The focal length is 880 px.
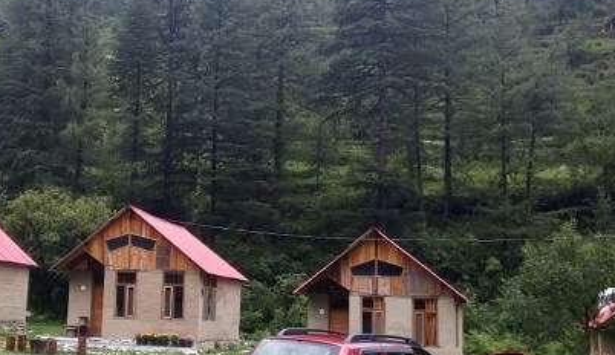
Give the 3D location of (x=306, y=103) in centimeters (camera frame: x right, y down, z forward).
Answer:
(-6, -443, 5270)

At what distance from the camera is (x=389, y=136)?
48781 millimetres

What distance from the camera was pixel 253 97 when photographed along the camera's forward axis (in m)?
50.4

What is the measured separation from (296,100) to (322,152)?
374 centimetres

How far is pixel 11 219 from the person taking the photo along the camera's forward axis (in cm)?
4540

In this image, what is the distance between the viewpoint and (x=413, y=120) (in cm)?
4950

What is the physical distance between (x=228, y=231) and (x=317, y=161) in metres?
7.33

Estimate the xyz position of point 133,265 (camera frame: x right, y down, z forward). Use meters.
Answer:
(-7.16, 3.64, 36.16)

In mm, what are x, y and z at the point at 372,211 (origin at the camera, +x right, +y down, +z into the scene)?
(3406, 1808, 47385)

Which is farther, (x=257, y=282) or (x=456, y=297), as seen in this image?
(x=257, y=282)

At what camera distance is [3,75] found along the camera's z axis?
2109 inches

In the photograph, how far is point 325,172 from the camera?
175 ft

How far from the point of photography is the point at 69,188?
50.8 m

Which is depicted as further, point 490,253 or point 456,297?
point 490,253

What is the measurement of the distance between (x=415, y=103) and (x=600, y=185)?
10.6 m

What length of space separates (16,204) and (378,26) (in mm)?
21909

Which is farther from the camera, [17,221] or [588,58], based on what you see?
[588,58]

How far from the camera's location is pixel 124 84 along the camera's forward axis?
52.6 m

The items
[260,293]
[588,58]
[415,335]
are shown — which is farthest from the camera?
[588,58]

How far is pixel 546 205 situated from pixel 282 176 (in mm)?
14892

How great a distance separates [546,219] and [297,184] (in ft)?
44.9

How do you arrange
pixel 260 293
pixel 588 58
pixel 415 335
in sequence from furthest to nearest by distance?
1. pixel 588 58
2. pixel 260 293
3. pixel 415 335

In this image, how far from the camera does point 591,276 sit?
3411 centimetres
